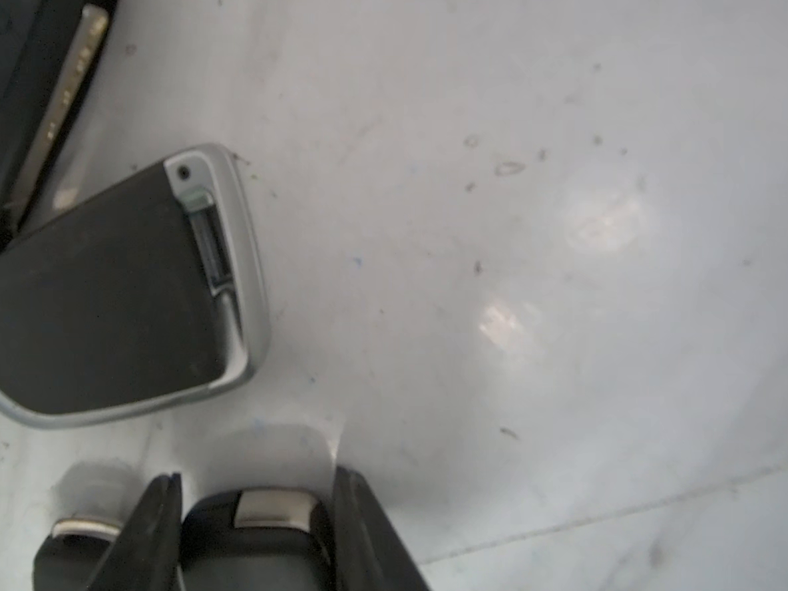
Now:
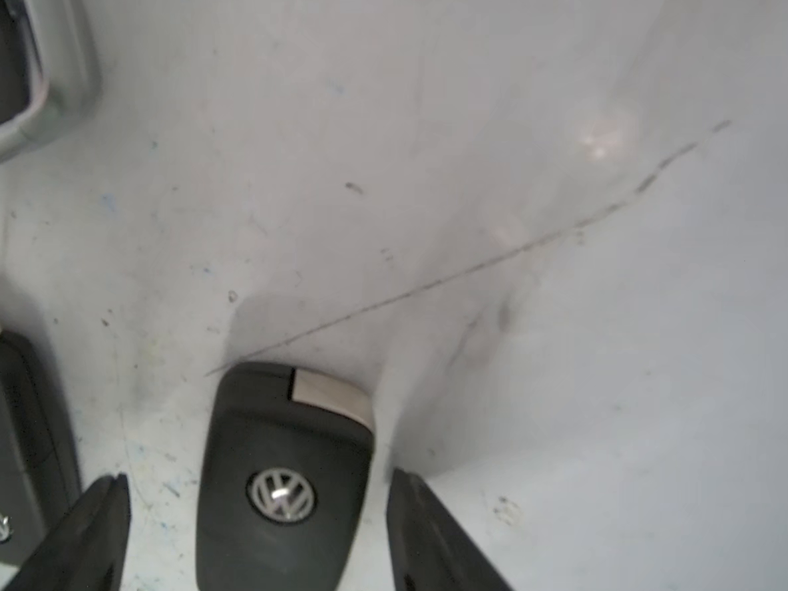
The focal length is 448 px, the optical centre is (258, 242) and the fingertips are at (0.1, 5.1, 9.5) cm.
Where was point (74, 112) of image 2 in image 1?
[257, 370]
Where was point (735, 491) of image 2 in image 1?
out of view
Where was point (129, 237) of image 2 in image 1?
[275, 455]
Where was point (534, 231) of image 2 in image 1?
[687, 484]
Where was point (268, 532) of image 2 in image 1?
out of view
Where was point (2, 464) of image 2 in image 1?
out of view
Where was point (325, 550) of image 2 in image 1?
out of view
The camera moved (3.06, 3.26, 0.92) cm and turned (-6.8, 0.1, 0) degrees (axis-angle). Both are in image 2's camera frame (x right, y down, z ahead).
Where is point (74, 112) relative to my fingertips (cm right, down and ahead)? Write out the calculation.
In image 1: (257, 370)
Lens distortion: small, but non-square pixels can throw off triangulation
Depth ≈ 7.6 cm
Right of the camera ≈ -3.1 cm
Down from the camera ≈ -2.0 cm
Offset = (right, down, depth) − fingertips = (-3.1, -2.0, 7.6) − (0.1, 5.1, 9.5) = (-3.2, -7.1, -1.9) cm
Between the fingers? no
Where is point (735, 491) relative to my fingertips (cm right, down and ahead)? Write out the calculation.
In image 1: out of view, so can't triangulate
Depth ≈ 8.4 cm
Right of the camera ≈ 9.0 cm
Down from the camera ≈ 4.4 cm
Offset = (right, down, depth) − fingertips = (9.0, 4.4, 8.4) − (0.1, 5.1, 9.5) = (8.9, -0.7, -1.1) cm
Between the fingers? no
